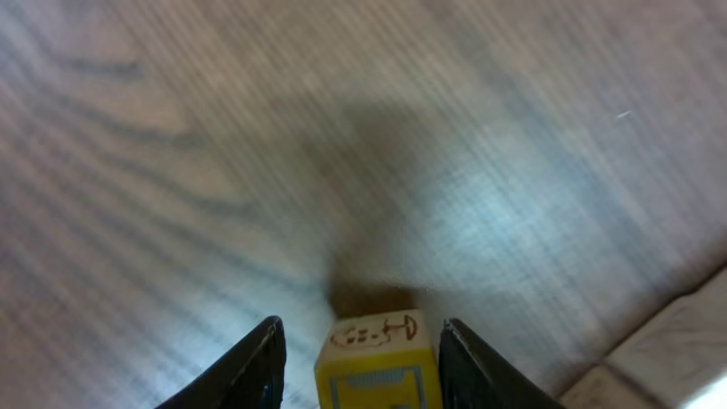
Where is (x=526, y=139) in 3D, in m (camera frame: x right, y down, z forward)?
(0.052, -0.020, 0.115)

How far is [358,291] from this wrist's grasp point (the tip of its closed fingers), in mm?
25

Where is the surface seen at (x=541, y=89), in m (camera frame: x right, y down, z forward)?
(0.057, -0.036, 0.115)

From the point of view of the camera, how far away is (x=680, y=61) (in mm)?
112

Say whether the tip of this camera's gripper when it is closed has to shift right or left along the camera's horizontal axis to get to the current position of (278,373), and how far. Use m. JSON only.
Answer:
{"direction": "left", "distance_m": 0.020}

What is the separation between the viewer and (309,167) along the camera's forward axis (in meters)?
0.120

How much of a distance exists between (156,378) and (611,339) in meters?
0.150

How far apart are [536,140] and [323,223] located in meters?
0.072

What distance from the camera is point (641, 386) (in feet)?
0.318

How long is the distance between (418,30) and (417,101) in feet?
0.075

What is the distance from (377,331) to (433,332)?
2.5cm

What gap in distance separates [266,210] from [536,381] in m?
0.102

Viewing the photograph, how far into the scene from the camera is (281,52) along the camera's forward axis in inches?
4.73

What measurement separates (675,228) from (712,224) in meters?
0.011

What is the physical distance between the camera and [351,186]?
0.390 ft

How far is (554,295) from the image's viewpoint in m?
0.115

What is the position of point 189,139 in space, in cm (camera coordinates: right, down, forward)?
(-5.7, -2.1, 12.3)

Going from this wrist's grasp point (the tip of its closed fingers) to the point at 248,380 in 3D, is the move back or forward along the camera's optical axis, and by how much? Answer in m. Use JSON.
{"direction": "back", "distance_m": 0.027}

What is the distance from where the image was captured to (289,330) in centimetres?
12.1

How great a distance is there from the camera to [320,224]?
0.120 m

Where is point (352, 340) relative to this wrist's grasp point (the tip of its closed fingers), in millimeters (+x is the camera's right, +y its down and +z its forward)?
(-2, 2, 4)

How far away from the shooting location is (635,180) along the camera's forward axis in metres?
0.113
